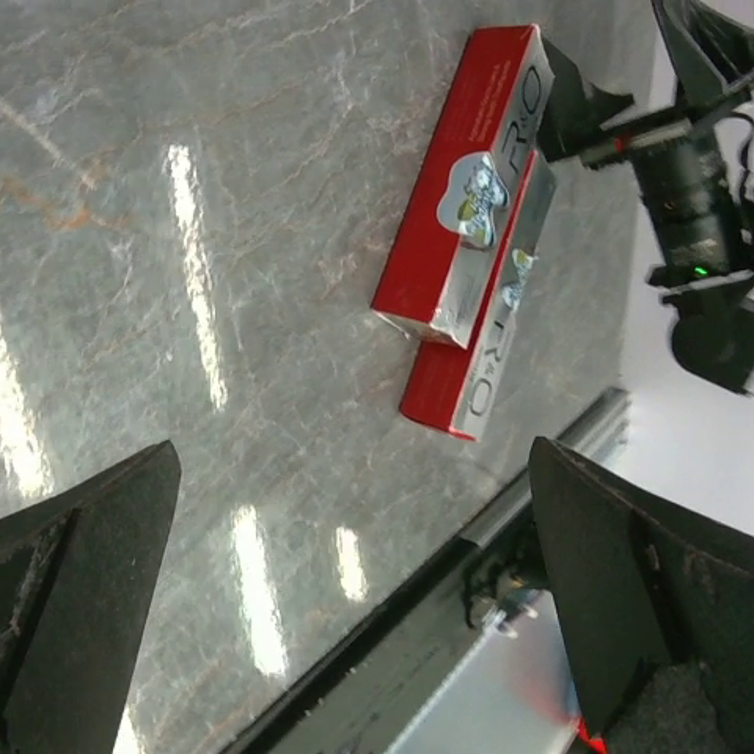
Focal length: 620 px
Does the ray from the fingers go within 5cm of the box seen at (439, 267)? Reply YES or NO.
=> NO
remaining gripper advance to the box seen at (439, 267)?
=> 7.3in
